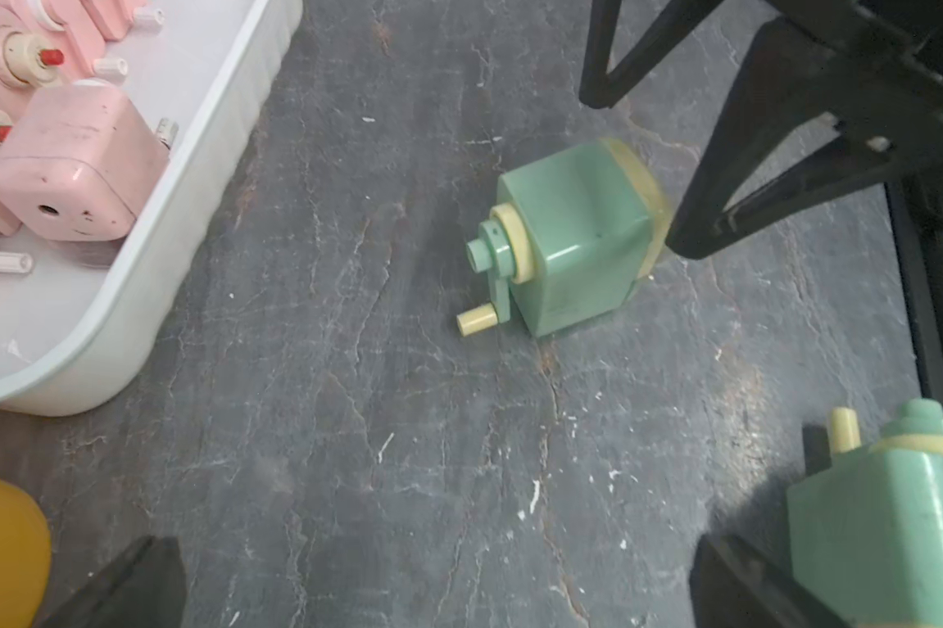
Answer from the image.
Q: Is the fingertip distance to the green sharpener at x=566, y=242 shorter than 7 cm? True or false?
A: False
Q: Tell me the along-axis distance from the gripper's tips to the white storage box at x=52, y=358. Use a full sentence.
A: Only counting the approach direction, the white storage box at x=52, y=358 is forward of the fingertip plane by 11.8 cm.
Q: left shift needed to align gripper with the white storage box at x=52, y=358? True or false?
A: True
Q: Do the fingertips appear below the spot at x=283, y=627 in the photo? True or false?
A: False.
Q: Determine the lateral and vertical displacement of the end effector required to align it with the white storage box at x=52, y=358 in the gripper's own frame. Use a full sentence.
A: The in-plane displacement from the gripper axis to the white storage box at x=52, y=358 amounts to 15.5 cm left and 5.2 cm down.
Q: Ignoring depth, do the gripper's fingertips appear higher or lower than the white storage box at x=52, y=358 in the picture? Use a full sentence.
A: The gripper's fingertips are lower in the picture.
